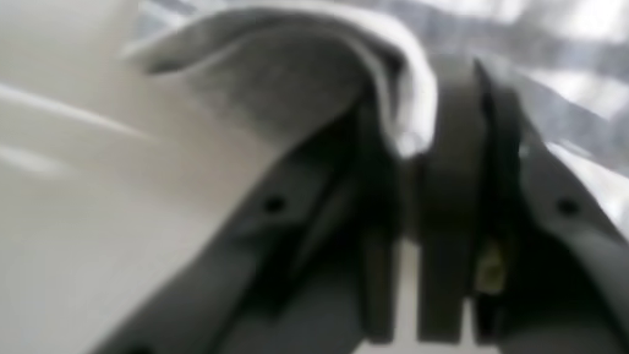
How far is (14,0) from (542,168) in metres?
0.137

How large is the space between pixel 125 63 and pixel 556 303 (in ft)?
0.408

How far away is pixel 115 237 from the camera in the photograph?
16.6 centimetres

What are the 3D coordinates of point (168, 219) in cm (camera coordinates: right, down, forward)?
(-3.3, 1.0, 16.6)

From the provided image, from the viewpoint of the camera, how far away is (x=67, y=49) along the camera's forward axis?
0.170 m

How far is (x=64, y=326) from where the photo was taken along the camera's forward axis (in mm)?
164

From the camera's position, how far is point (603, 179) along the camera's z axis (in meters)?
0.149

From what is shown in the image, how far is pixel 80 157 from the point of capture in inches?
6.61

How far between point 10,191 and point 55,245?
0.016 meters

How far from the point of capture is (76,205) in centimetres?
16.7

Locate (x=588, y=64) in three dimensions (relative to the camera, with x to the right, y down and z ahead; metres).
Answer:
(0.066, -0.027, 0.151)

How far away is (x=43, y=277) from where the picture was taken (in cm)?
16.5

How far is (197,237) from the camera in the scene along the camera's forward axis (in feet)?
0.541

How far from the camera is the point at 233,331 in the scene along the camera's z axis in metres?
0.070

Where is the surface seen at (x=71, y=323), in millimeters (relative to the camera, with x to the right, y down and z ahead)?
(-54, 33, 164)
